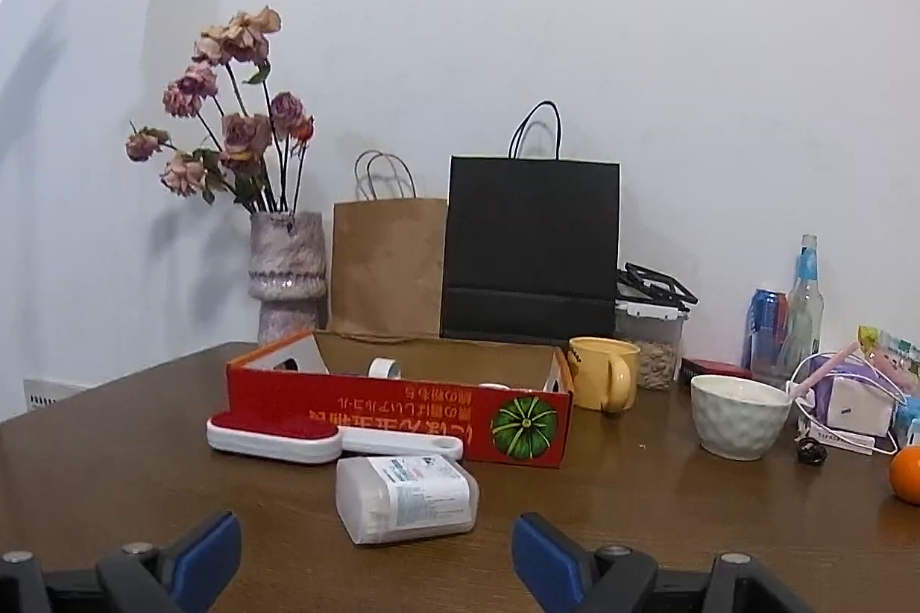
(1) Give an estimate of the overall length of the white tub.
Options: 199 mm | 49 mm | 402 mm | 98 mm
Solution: 98 mm
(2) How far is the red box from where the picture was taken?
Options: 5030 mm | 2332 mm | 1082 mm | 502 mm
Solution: 502 mm
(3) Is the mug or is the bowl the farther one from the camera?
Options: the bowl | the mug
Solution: the mug
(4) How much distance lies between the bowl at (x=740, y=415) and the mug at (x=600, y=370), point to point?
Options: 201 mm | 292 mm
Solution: 201 mm
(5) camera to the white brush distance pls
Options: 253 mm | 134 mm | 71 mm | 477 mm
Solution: 477 mm
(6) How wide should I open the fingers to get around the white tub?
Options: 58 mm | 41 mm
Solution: 58 mm
